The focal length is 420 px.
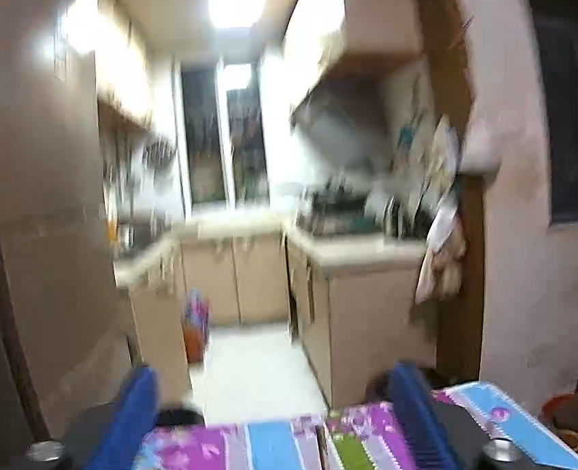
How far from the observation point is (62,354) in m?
0.84

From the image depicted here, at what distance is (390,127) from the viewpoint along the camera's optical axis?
88.69 inches

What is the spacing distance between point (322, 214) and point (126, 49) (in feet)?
5.41

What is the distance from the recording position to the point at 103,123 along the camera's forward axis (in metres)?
2.63

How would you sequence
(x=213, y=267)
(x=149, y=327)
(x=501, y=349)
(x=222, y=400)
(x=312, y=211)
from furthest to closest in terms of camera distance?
(x=213, y=267) → (x=312, y=211) → (x=222, y=400) → (x=149, y=327) → (x=501, y=349)

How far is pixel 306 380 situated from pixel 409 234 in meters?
1.02

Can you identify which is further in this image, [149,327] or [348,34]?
[149,327]

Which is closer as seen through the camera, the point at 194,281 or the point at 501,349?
the point at 501,349

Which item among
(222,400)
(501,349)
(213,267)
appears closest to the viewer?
(501,349)

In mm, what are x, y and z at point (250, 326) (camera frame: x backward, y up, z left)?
(-3257, -717, 297)

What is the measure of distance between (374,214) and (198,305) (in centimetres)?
142.5

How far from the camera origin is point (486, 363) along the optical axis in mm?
1553

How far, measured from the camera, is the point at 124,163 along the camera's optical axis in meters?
3.33

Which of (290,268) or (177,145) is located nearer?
(290,268)

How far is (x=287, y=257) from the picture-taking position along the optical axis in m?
2.82

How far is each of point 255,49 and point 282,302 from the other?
86.36 inches

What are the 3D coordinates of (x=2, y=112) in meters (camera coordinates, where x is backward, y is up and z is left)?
(-0.661, 0.247, 0.554)

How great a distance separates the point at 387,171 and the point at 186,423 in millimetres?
1693

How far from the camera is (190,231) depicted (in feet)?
10.45

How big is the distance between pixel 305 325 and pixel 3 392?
186.0cm

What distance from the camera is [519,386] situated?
5.287 feet

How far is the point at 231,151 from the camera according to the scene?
362.9cm

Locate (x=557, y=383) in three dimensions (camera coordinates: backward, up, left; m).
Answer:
(-1.662, -0.701, -1.321)
